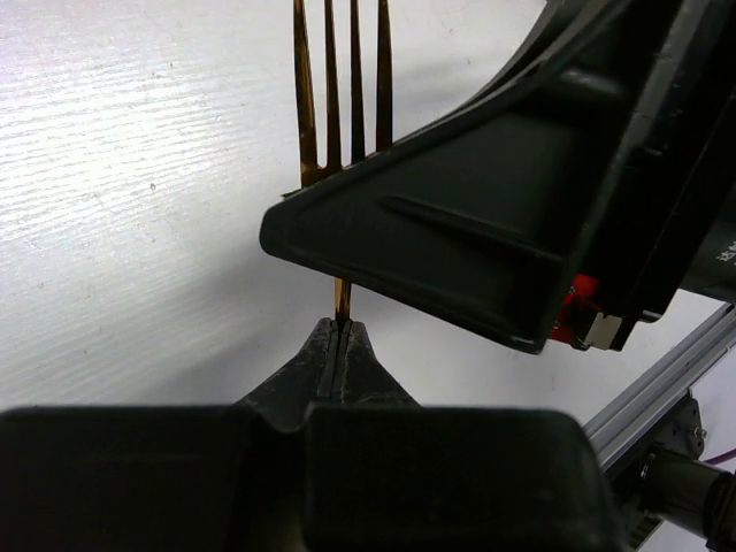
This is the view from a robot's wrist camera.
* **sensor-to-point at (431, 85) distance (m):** 0.289
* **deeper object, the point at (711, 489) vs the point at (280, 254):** point at (711, 489)
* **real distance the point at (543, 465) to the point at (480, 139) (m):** 0.091
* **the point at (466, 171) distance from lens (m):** 0.111
